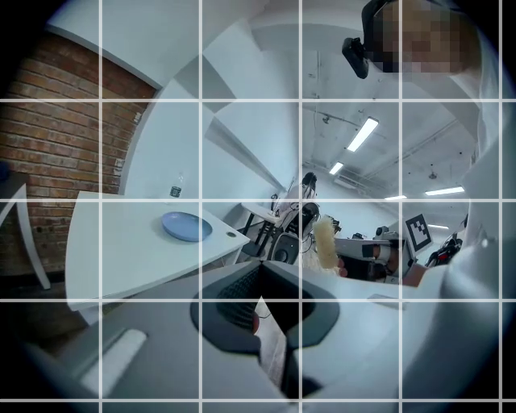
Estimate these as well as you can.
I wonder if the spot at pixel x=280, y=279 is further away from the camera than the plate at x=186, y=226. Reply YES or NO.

NO

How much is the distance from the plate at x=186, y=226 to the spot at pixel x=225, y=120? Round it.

about 0.9 metres

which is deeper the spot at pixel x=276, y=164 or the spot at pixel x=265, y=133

the spot at pixel x=276, y=164

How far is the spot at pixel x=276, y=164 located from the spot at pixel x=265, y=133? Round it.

about 0.9 metres

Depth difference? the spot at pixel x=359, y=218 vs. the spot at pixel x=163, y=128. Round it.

about 3.4 metres

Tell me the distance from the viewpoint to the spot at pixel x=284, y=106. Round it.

about 1.7 metres

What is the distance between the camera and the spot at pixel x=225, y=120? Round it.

about 0.9 metres

